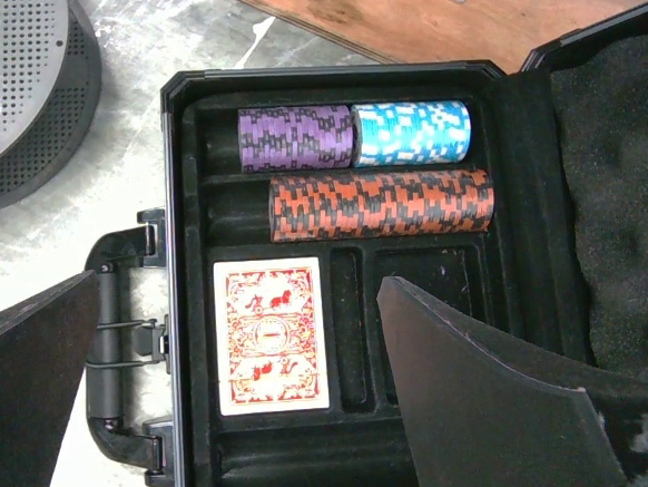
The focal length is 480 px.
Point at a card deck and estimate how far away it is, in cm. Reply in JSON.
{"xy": [268, 296], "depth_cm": 29.6}
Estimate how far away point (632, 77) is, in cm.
26.0
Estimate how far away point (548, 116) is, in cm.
28.2
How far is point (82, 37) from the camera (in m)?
0.342
